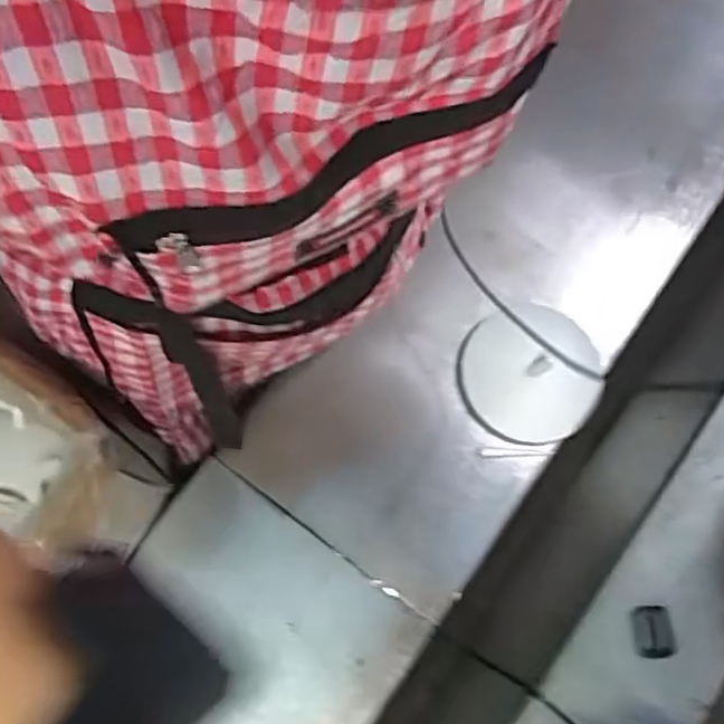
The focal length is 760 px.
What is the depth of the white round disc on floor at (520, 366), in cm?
68.1
